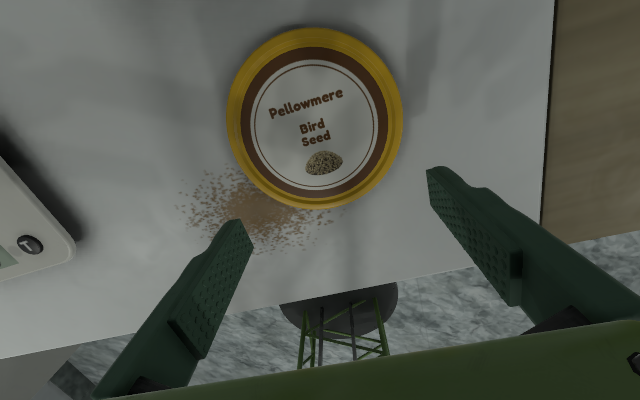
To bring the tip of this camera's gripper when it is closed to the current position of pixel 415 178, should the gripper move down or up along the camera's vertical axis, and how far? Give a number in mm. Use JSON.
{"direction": "up", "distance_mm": 23}

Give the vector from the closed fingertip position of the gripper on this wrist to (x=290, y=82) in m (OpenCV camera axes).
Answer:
(-0.025, -0.079, 0.012)

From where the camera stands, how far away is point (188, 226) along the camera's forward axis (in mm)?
216

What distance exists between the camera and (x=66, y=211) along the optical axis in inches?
8.41

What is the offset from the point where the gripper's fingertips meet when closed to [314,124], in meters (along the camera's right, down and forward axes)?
(-0.011, -0.056, 0.023)

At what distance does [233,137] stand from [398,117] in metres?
0.108

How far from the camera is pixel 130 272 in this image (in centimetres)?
24.0

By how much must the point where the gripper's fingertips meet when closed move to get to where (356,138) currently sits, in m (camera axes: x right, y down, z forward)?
(0.017, -0.048, 0.026)

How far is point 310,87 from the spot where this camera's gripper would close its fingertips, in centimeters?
7.8

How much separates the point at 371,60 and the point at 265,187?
107 millimetres

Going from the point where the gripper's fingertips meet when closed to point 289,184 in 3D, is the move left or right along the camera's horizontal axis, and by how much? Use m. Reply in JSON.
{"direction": "left", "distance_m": 0.029}

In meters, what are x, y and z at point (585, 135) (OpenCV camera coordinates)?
(0.187, -0.046, 0.183)

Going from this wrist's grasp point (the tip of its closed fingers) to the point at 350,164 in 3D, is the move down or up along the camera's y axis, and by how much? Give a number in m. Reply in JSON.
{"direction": "up", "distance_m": 0.031}

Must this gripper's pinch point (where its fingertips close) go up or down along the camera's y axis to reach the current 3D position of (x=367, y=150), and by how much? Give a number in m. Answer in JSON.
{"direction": "up", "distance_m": 0.040}

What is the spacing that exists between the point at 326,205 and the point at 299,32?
0.110 meters

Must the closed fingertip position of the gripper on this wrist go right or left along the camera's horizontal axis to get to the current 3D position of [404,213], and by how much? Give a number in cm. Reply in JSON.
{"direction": "right", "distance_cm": 5.9}

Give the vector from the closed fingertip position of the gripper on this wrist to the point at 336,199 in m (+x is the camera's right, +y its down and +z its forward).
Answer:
(0.005, -0.007, 0.045)

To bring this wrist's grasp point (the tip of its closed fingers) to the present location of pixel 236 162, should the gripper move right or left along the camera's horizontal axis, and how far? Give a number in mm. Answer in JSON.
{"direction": "left", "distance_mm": 68}

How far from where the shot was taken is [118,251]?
0.230 metres

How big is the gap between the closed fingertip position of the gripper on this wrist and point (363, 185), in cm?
5.0
